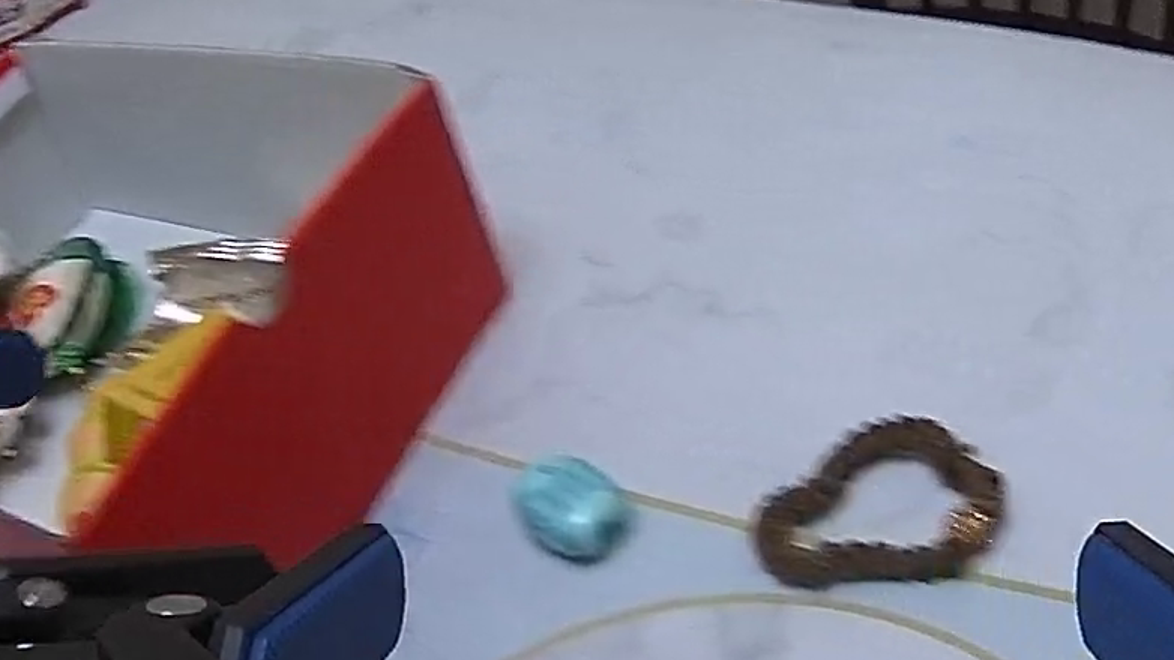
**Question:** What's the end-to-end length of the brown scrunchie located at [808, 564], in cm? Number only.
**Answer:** 7.9

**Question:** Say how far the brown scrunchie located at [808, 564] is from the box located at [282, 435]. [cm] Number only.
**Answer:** 17.0

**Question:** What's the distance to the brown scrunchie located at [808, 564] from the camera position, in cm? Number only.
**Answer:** 34.2

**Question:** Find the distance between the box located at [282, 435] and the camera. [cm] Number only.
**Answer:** 32.9

